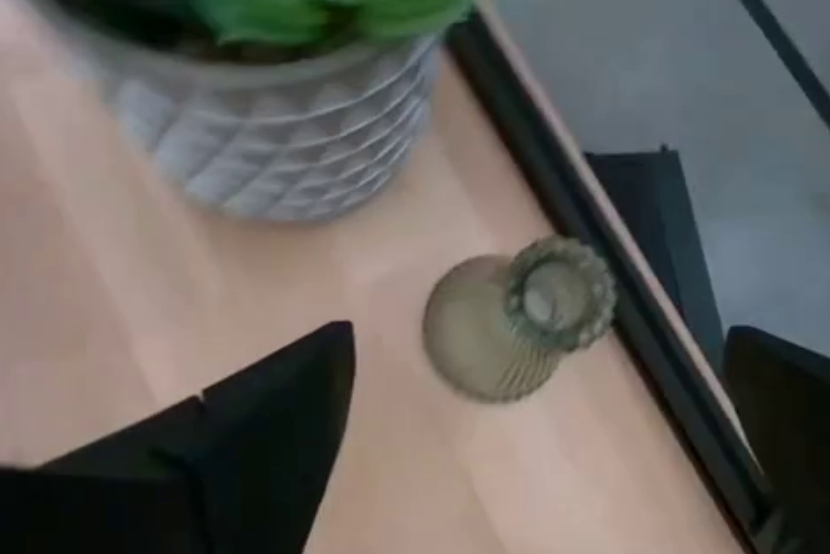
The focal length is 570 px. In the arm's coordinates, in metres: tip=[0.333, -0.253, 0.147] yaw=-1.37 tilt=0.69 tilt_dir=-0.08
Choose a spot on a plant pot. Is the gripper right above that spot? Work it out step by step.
Plant pot: at (266, 115)
Going straight down, the gripper lands at: (436, 397)
Gap right in the image: about -0.064 m
Gap up in the image: about 0.069 m
Image right, in the arm's axes = (cos(yaw), sin(yaw)) = (cos(-1.37), sin(-1.37)) = (0.199, -0.980)
Image up, in the arm's axes = (-sin(yaw), cos(yaw)) = (0.980, 0.199)
Move = gap right * image right + gap up * image up = -0.064 * (0.199, -0.980) + 0.069 * (0.980, 0.199) = (0.055, 0.076) m
Goal = tip + move = (0.333, -0.253) + (0.055, 0.076) = (0.388, -0.177) m
Distance to move = sqrt(0.055^2 + 0.076^2) = 0.094 m
Lined up (within 0.02 m)? 0.094 >= 0.02, so no
